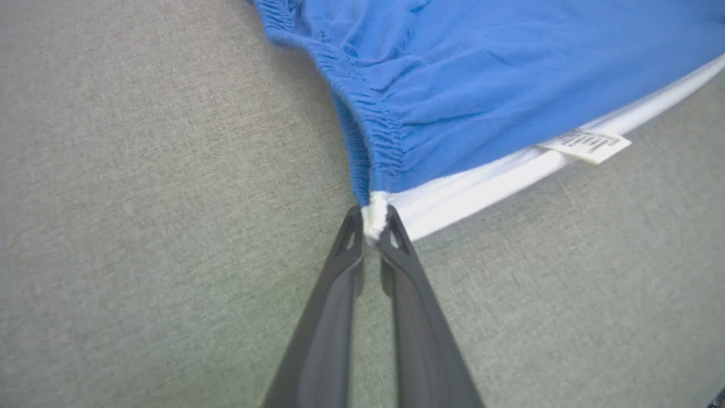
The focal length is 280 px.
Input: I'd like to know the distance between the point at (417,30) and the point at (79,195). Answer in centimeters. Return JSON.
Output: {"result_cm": 19.8}
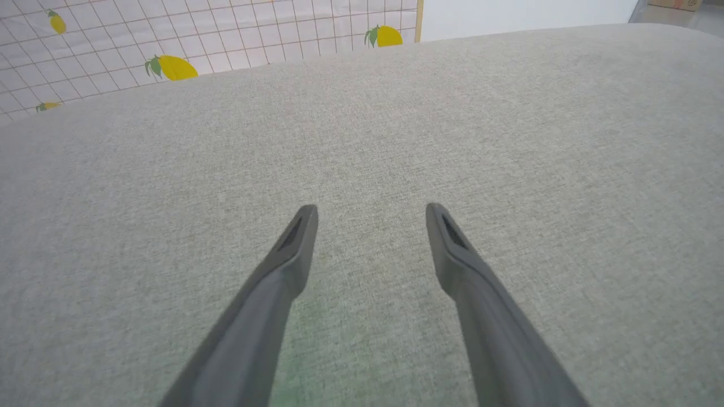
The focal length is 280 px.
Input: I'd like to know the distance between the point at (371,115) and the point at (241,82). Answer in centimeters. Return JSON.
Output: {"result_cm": 15.1}
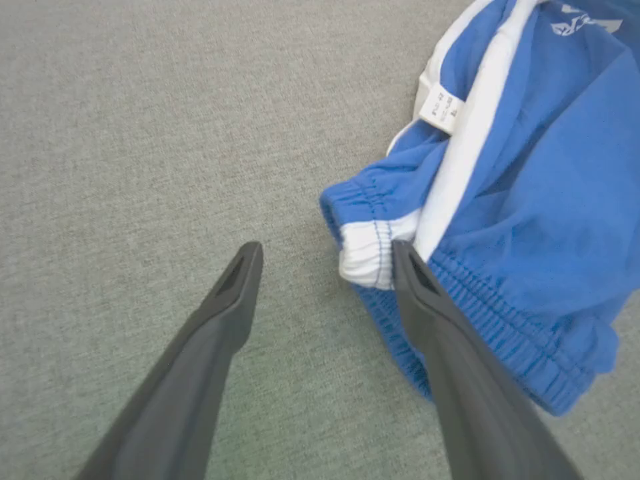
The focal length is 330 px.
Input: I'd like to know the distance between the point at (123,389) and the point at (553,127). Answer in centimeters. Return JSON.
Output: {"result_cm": 21.3}
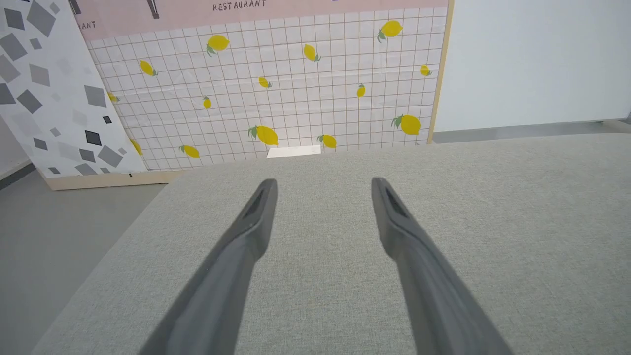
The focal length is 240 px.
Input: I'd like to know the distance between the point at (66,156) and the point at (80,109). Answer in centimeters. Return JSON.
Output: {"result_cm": 29.4}
